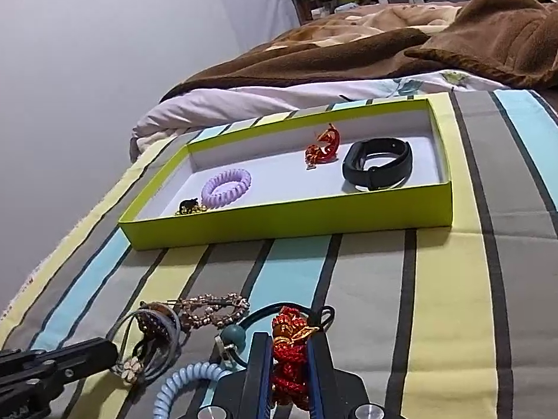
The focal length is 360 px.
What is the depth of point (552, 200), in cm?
20.1
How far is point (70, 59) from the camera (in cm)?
110.5
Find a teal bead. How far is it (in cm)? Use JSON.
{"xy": [234, 336], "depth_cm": 19.7}
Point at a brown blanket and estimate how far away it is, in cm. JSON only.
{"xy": [505, 37], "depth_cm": 48.5}
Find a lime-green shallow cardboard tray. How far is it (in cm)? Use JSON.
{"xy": [407, 205], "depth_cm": 22.0}
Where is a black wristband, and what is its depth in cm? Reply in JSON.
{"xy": [384, 176], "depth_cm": 26.4}
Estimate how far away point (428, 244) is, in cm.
21.8
